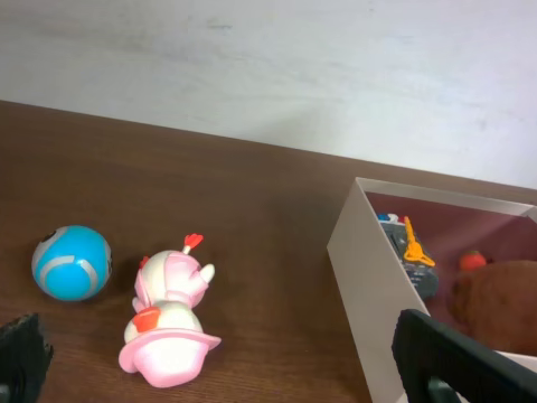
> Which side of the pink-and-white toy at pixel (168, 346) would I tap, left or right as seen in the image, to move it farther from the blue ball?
Left.
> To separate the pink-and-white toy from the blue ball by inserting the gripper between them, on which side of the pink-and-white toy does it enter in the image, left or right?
Left.
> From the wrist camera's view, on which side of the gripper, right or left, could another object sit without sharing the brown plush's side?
Left.
